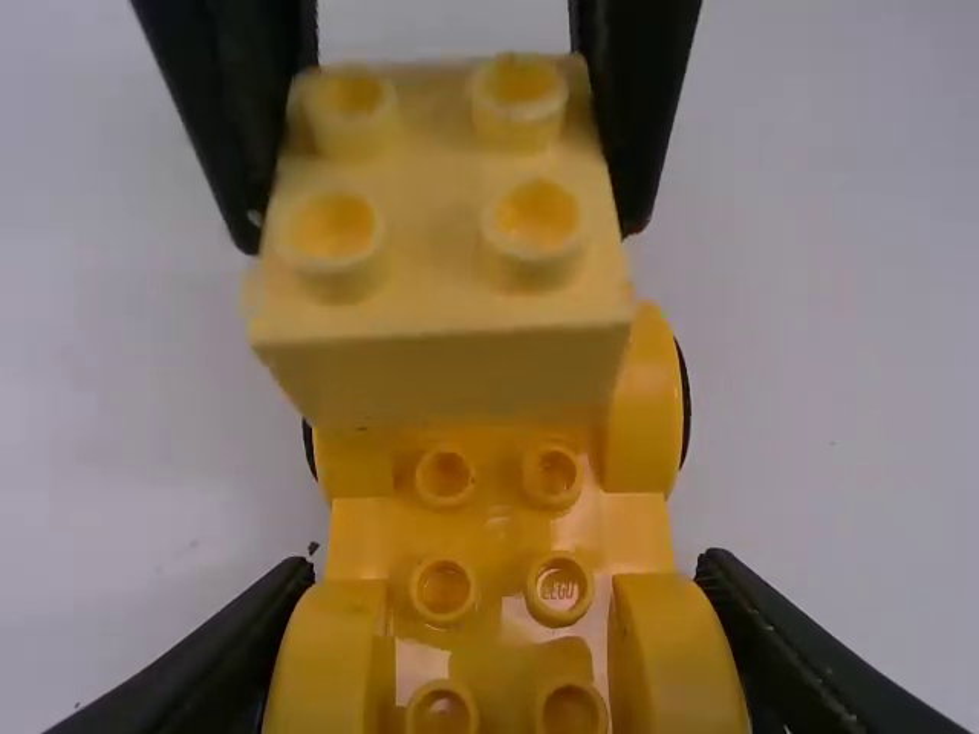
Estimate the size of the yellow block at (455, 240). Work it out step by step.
Real size ≈ 3.4 cm
Endpoints: (262, 251), (619, 231)
Size in pixels = √((619 - 262)² + (251 - 231)²) = 358 px
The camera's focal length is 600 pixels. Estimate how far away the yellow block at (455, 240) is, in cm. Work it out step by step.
Distance from the camera = focal length · real size / size in pixels = 600 · 3.4 / 358 = 5.7 cm
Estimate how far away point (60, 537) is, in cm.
10.8
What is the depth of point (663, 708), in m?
0.066
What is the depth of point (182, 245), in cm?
14.2
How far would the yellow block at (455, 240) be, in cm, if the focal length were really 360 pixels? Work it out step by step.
Distance from the camera = focal length · real size / size in pixels = 360 · 3.4 / 358 = 3.4 cm
